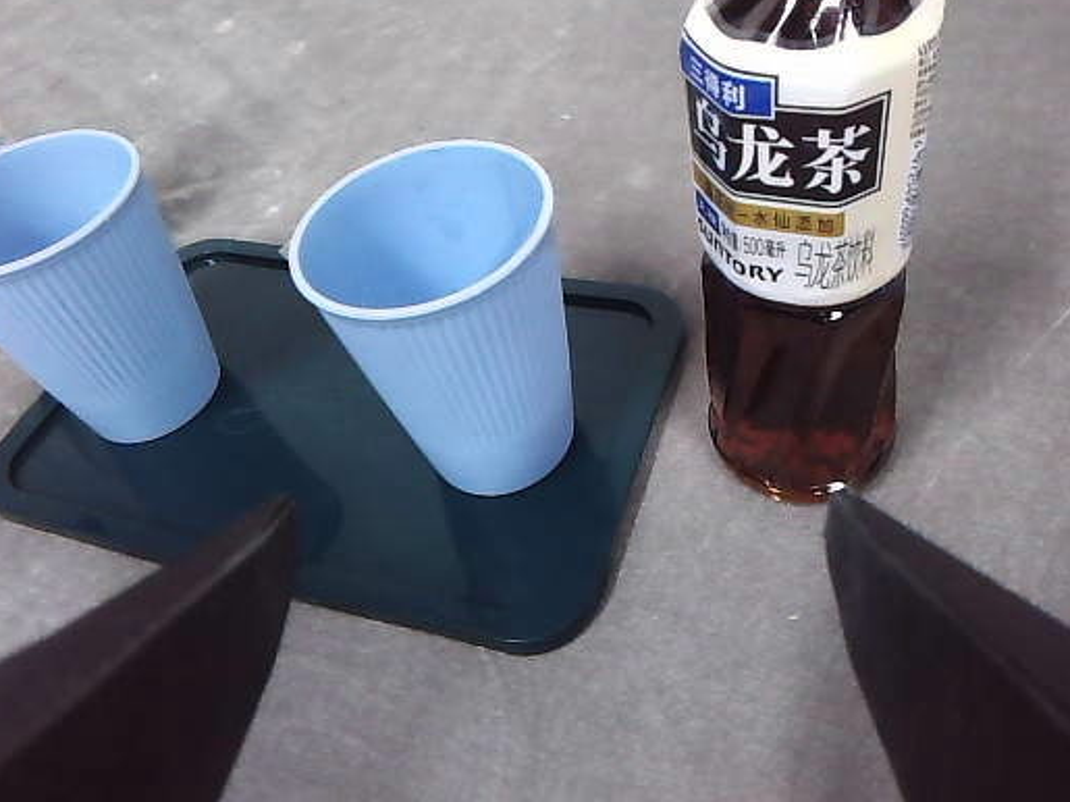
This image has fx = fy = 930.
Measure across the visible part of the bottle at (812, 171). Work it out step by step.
True size ≈ 5.3 cm
Endpoints: (693, 158), (916, 183)
Size in the image = sqrt((916 - 693)^2 + (183 - 158)^2) = 224 px
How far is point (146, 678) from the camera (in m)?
0.085
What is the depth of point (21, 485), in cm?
37.4
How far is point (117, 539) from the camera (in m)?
0.344
